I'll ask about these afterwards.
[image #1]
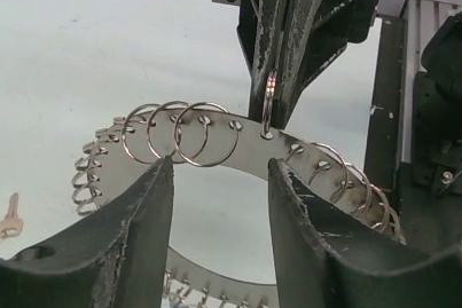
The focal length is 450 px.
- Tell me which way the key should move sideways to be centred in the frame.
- Right
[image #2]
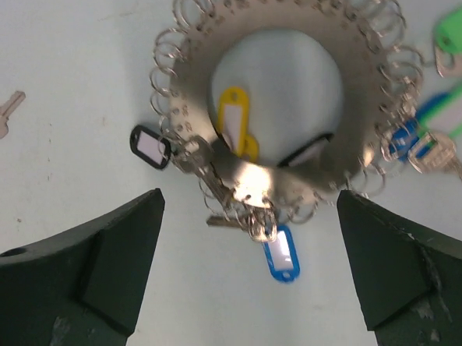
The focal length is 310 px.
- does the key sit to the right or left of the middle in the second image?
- Left
